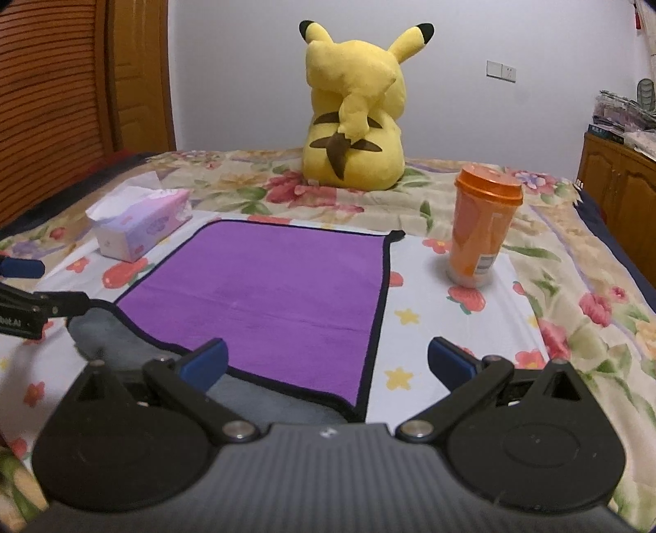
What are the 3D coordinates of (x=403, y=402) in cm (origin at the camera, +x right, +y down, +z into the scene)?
(5.7, 10.4, 21.6)

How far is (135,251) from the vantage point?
365 millimetres

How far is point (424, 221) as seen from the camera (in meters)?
0.52

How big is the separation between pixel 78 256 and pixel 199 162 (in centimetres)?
56.9

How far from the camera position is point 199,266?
1.174 feet

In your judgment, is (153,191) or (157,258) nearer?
(157,258)

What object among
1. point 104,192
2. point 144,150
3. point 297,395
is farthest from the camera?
point 144,150

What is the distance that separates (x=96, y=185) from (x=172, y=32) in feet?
4.92

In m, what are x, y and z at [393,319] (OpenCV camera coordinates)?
(0.063, 0.050, 0.297)

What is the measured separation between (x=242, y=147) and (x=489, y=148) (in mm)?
1435

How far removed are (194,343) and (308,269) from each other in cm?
16.0

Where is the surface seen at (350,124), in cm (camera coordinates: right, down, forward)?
(4.0, -28.5, 55.1)

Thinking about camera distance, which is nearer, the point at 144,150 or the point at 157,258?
the point at 157,258

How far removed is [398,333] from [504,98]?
1.58 m

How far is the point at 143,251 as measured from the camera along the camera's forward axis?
38.4cm

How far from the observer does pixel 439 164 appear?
0.81 metres

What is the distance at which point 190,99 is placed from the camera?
5.150ft

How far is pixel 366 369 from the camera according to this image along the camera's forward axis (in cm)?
24.0

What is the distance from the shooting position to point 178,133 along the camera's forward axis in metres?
1.72

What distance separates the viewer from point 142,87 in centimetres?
128.7

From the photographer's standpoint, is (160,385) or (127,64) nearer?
(160,385)

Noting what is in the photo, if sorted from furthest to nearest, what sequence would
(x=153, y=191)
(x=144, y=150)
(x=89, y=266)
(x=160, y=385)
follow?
(x=144, y=150) → (x=153, y=191) → (x=89, y=266) → (x=160, y=385)

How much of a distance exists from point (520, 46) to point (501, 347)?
65.59 inches
